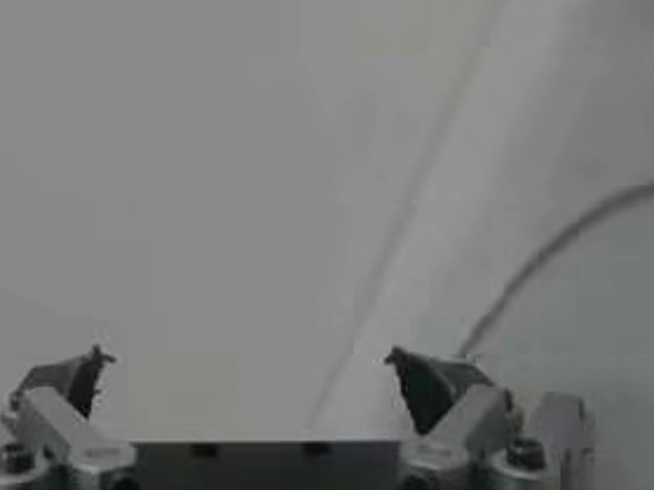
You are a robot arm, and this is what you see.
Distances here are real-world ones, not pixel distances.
Operator: dist pixel x=3, y=298 to pixel x=465, y=64?
Robot: around 423 mm
Operator: Which is closer to where the photo was taken from, pixel x=465, y=64 or pixel x=526, y=116?
Robot: pixel x=526, y=116
Operator: Depth reading at pixel x=312, y=383?
Robot: around 634 mm
Operator: How far into the scene is pixel x=371, y=235, counting from the camera?
Robot: around 647 mm
Operator: Compute the depth of pixel x=202, y=125 in camera coordinates.
Robot: around 607 mm
Operator: What's the camera depth reading for pixel x=3, y=298?
Robot: around 563 mm
